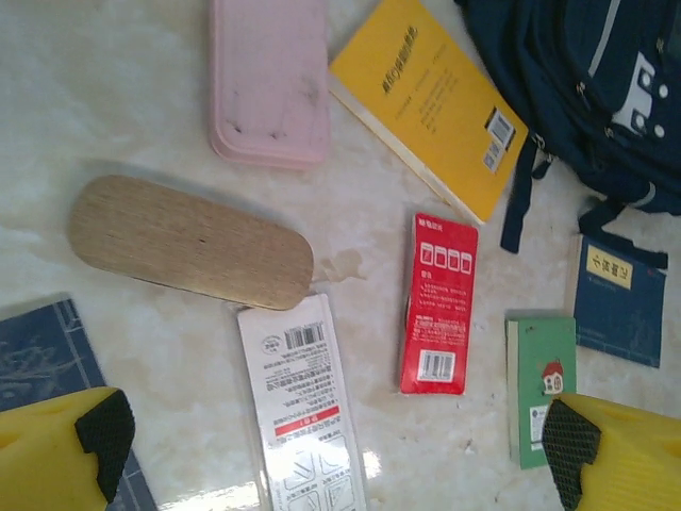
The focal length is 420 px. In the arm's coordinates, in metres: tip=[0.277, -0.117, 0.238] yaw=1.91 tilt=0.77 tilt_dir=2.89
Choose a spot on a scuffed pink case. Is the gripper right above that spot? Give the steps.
Scuffed pink case: at (268, 52)
Spot straight below the gripper: (181, 353)
Error right in the picture ≈ 0.041 m
Error up in the picture ≈ 0.222 m
Picture right, in the arm's axes = (cos(yaw), sin(yaw)) = (cos(1.91), sin(1.91)) = (-0.333, 0.943)
Picture up, in the arm's axes = (-sin(yaw), cos(yaw)) = (-0.943, -0.333)
Move = error right × picture right + error up × picture up = 0.041 × (-0.333, 0.943) + 0.222 × (-0.943, -0.333) = (-0.223, -0.035) m
New position = tip + move = (0.277, -0.117) + (-0.223, -0.035) = (0.054, -0.152) m
Length of the move = √((-0.223)² + (-0.035)²) = 0.226 m
Lined up (within 0.02 m)? 0.226 ≥ 0.02, so no
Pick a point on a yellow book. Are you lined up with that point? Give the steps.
Yellow book: at (402, 75)
Spot straight below the gripper: (181, 353)
Error right in the picture ≈ 0.174 m
Error up in the picture ≈ 0.249 m
Picture right, in the arm's axes = (cos(yaw), sin(yaw)) = (cos(1.91), sin(1.91)) = (-0.333, 0.943)
Picture up, in the arm's axes = (-sin(yaw), cos(yaw)) = (-0.943, -0.333)
Move = error right × picture right + error up × picture up = 0.174 × (-0.333, 0.943) + 0.249 × (-0.943, -0.333) = (-0.293, 0.081) m
New position = tip + move = (0.277, -0.117) + (-0.293, 0.081) = (-0.016, -0.036) m
Length of the move = √((-0.293)² + 0.081²) = 0.304 m
Lined up (within 0.02 m)? 0.304 ≥ 0.02, so no
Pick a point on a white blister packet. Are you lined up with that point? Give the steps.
White blister packet: at (313, 468)
Spot straight below the gripper: (181, 353)
Error right in the picture ≈ 0.101 m
Error up in the picture ≈ -0.089 m
Picture right, in the arm's axes = (cos(yaw), sin(yaw)) = (cos(1.91), sin(1.91)) = (-0.333, 0.943)
Picture up, in the arm's axes = (-sin(yaw), cos(yaw)) = (-0.943, -0.333)
Move = error right × picture right + error up × picture up = 0.101 × (-0.333, 0.943) + (-0.089) × (-0.943, -0.333) = (0.050, 0.125) m
New position = tip + move = (0.277, -0.117) + (0.050, 0.125) = (0.327, 0.008) m
Length of the move = √(0.050² + 0.125²) = 0.135 m
Lined up (within 0.02 m)? 0.135 ≥ 0.02, so no
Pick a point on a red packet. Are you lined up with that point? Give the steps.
Red packet: at (445, 244)
Spot straight below the gripper: (181, 353)
Error right in the picture ≈ 0.226 m
Error up in the picture ≈ 0.097 m
Picture right, in the arm's axes = (cos(yaw), sin(yaw)) = (cos(1.91), sin(1.91)) = (-0.333, 0.943)
Picture up, in the arm's axes = (-sin(yaw), cos(yaw)) = (-0.943, -0.333)
Move = error right × picture right + error up × picture up = 0.226 × (-0.333, 0.943) + 0.097 × (-0.943, -0.333) = (-0.167, 0.181) m
New position = tip + move = (0.277, -0.117) + (-0.167, 0.181) = (0.110, 0.064) m
Length of the move = √((-0.167)² + 0.181²) = 0.246 m
Lined up (within 0.02 m)? 0.246 ≥ 0.02, so no
